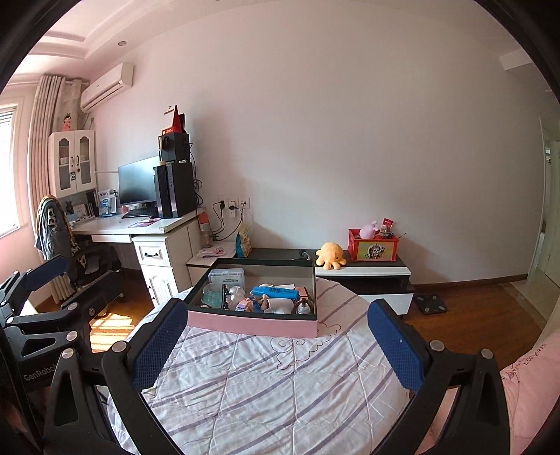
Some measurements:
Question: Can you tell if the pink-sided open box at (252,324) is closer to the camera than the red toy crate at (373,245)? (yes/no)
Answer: yes

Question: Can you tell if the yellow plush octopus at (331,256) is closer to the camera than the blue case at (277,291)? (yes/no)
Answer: no

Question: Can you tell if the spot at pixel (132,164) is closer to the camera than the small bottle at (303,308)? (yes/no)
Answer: no

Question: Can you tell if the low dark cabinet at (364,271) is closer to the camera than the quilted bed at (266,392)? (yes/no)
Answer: no

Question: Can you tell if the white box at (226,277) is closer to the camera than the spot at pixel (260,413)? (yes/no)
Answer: no

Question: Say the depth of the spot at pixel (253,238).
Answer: 65.0 inches.

